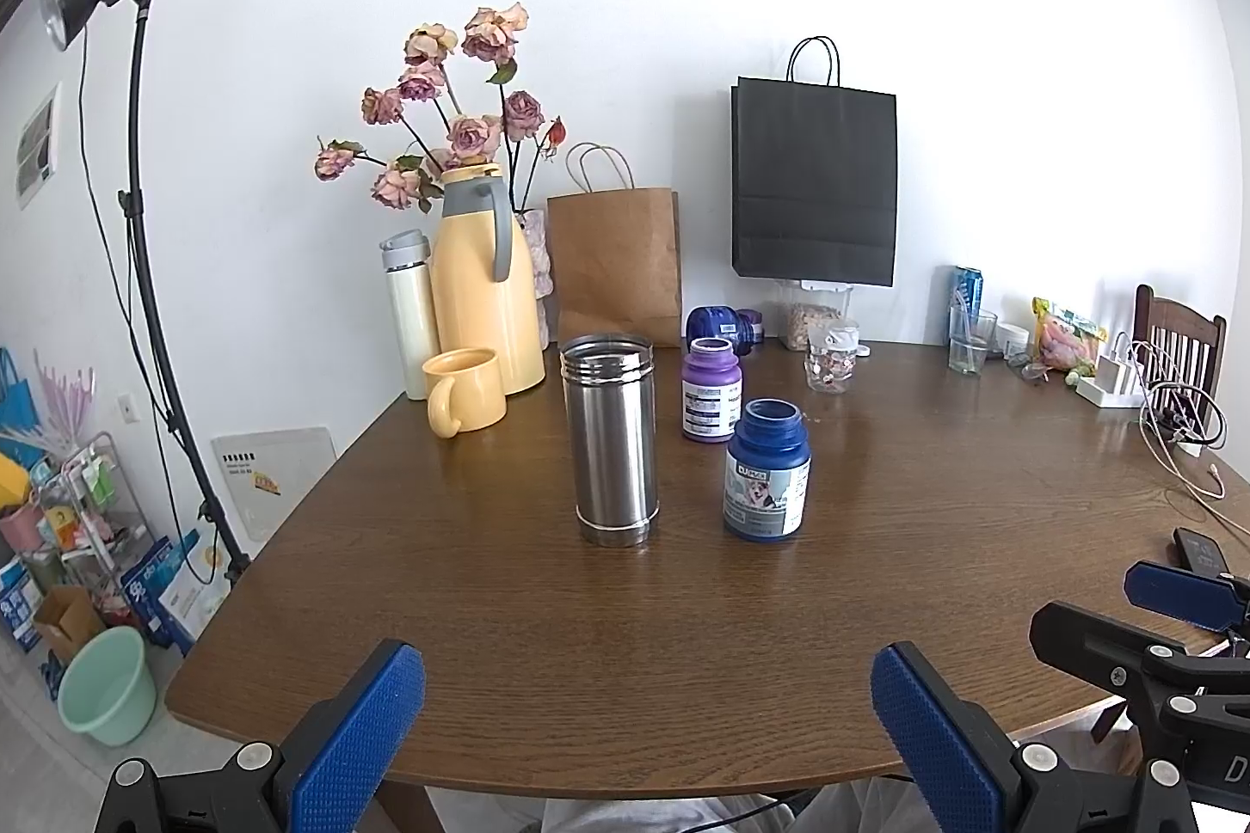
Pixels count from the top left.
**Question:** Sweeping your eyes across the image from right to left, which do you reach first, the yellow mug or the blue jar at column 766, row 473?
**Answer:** the blue jar

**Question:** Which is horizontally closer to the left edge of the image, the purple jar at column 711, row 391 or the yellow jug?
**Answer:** the yellow jug

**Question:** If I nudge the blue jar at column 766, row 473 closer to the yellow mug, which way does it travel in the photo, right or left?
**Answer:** left

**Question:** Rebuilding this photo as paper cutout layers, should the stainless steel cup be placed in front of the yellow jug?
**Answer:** yes

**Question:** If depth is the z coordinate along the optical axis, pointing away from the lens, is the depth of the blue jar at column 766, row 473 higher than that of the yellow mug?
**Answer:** no

